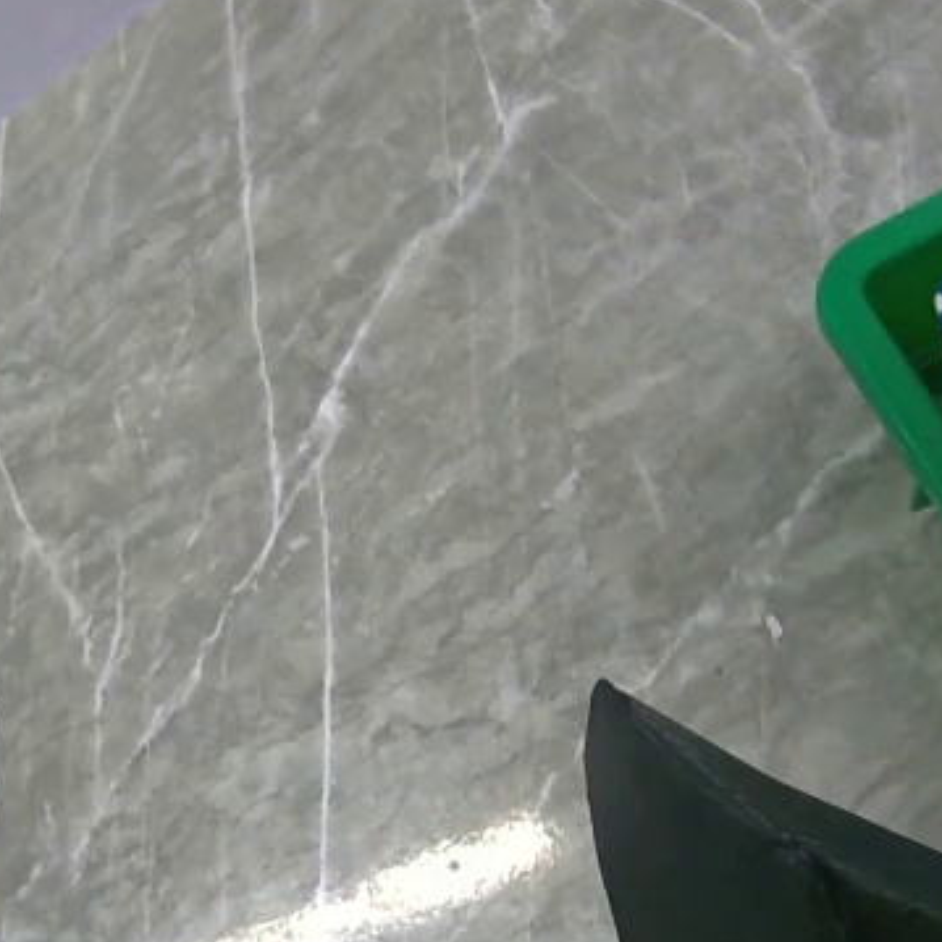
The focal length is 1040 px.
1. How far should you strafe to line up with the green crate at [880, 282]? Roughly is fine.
The left/right gap between the gripper fingers and the green crate at [880, 282] measures 16 cm to the right.
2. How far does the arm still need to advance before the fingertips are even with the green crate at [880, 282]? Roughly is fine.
The forward distance from the fingertips along the gripper's pointing direction to the green crate at [880, 282] is 16 cm.
